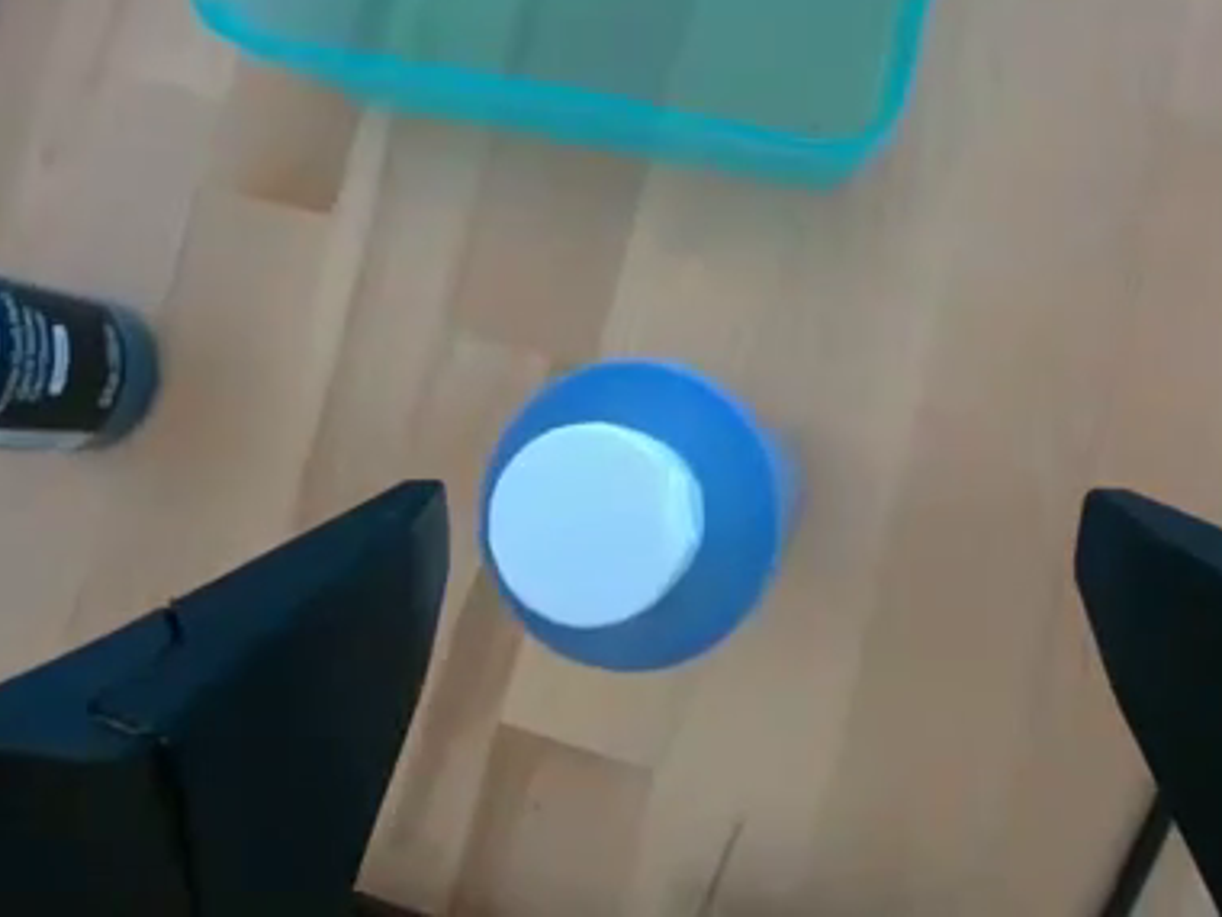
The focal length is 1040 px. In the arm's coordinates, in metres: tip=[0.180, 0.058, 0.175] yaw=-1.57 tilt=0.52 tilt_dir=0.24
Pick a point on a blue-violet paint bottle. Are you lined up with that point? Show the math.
Blue-violet paint bottle: at (628, 522)
Spot straight below the gripper: (776, 525)
Gap right in the image ≈ -0.019 m
Gap up in the image ≈ 0.000 m
Image right, in the arm's axes = (cos(yaw), sin(yaw)) = (cos(-1.57), sin(-1.57)) = (0.001, -1.000)
Image up, in the arm's axes = (-sin(yaw), cos(yaw)) = (1.000, 0.001)
Move = gap right × image right + gap up × image up = -0.019 × (0.001, -1.000) + 0.000 × (1.000, 0.001) = (0.000, 0.019) m
New position = tip + move = (0.180, 0.058) + (0.000, 0.019) = (0.180, 0.077) m
Length of the move = √(0.000² + 0.019²) = 0.019 m
Lined up (within 0.02 m)? 0.019 < 0.02, so yes
